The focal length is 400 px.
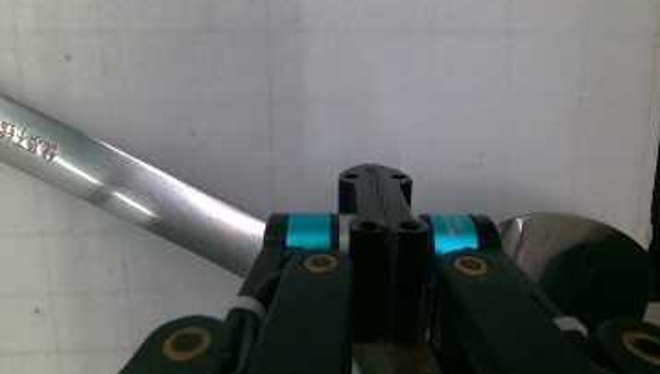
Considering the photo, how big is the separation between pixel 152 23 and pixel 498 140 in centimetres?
10.9

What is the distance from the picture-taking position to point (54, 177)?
10.9cm

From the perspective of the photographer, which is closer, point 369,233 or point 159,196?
point 369,233

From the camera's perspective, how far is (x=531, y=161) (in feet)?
0.411

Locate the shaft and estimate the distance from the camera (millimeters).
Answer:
(98, 175), 106 millimeters

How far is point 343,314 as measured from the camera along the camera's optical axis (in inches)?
1.96

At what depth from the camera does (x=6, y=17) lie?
0.110 metres

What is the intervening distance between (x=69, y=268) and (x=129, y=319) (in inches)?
0.97

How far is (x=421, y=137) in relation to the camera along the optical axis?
122 mm

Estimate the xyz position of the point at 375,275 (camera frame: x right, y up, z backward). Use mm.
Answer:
(7, -15, -66)

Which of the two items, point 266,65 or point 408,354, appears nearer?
point 408,354

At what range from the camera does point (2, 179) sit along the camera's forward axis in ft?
0.388

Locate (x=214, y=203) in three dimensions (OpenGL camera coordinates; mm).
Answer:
(-32, -4, -110)

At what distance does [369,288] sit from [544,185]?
88 mm

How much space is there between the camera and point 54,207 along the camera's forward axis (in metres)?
0.120

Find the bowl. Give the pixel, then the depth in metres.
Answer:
[587,255], 0.104 metres

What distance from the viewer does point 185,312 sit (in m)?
0.128
